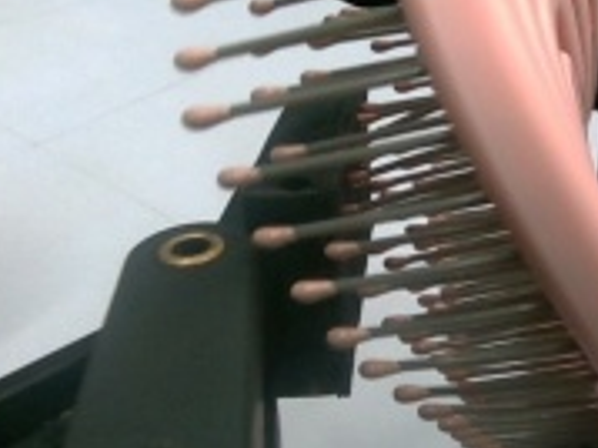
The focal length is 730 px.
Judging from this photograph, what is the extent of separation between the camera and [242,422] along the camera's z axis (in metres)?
0.056

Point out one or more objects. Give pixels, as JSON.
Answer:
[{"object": "bristle", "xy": [409, 232]}]

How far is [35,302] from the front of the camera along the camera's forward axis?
0.285 metres

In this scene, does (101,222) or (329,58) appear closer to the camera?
(101,222)

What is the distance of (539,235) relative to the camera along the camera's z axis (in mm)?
57

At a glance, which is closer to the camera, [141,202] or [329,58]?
[141,202]

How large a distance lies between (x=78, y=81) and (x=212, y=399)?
1.224 ft

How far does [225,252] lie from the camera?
0.254 ft

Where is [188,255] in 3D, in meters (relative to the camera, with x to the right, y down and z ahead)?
(-0.011, 0.003, 0.077)

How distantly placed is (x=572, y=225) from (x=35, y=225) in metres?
0.288

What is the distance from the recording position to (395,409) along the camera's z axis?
26.4cm

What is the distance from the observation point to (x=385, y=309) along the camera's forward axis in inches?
11.86

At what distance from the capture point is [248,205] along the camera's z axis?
87 mm

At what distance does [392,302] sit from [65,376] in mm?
237

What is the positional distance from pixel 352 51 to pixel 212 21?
92 millimetres

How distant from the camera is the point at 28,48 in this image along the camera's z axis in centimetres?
42.3

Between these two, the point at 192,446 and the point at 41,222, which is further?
the point at 41,222

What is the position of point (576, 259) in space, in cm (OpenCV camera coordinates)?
(2.3, 0.3, 5.8)
